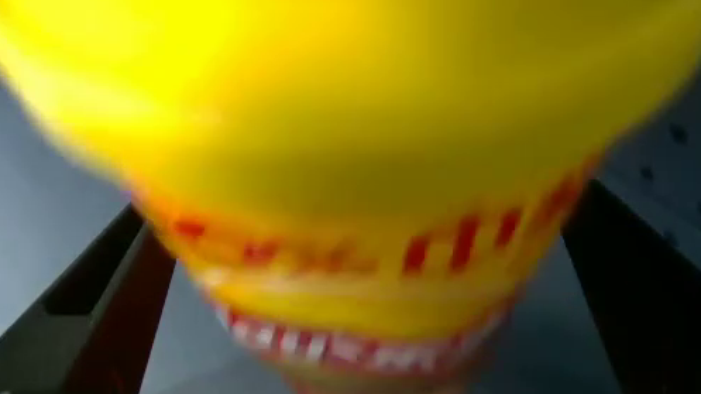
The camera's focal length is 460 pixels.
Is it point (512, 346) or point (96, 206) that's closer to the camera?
point (512, 346)

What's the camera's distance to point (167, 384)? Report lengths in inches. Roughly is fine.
approx. 8 in

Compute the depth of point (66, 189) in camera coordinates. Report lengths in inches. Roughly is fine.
approx. 11 in

